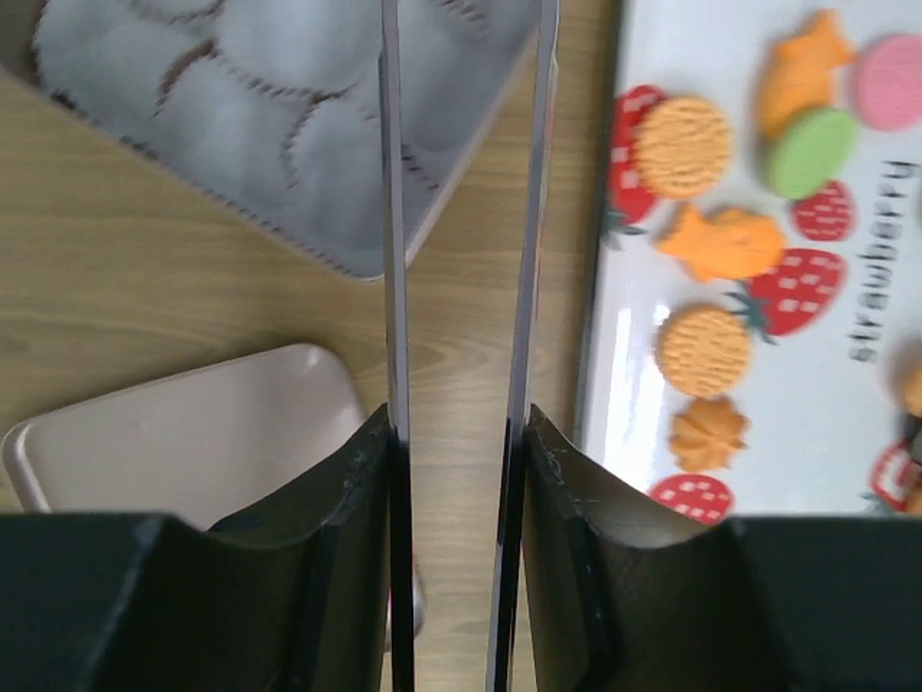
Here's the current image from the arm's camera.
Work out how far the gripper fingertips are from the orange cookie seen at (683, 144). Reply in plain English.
The orange cookie seen at (683, 144) lies roughly 20.2cm from the fingertips.
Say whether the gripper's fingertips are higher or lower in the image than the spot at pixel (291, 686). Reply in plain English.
The gripper's fingertips are higher in the image.
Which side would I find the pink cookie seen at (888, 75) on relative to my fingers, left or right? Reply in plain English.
Measured against the claw, the pink cookie seen at (888, 75) lies right.
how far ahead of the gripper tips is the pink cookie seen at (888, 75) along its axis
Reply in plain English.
Looking down the gripper's axis, the fingertips are behind the pink cookie seen at (888, 75) by 20.1cm.
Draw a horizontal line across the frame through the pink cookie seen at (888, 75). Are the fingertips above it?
No.
